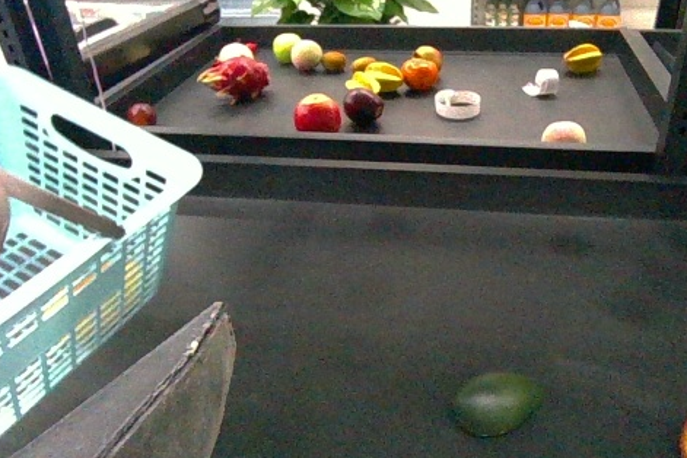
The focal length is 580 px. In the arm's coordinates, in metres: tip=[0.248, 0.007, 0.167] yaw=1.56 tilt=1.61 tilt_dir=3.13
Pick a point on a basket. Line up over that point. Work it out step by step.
Basket: at (66, 285)
Where the gripper would land: below the picture
Error right in the picture ~ -0.275 m
Error up in the picture ~ 0.276 m
Picture right, in the arm's axes = (cos(yaw), sin(yaw)) = (cos(1.56), sin(1.56)) = (0.011, 1.000)
Picture up, in the arm's axes = (-sin(yaw), cos(yaw)) = (-1.000, 0.011)
Move = error right * picture right + error up * picture up = -0.275 * (0.011, 1.000) + 0.276 * (-1.000, 0.011) = (-0.279, -0.272) m
New position = tip + move = (0.248, 0.007) + (-0.279, -0.272) = (-0.031, -0.265) m
Distance to move = sqrt((-0.279)**2 + (-0.272)**2) = 0.390 m
Lined up already (within 0.02 m)? 0.390 >= 0.02, so no
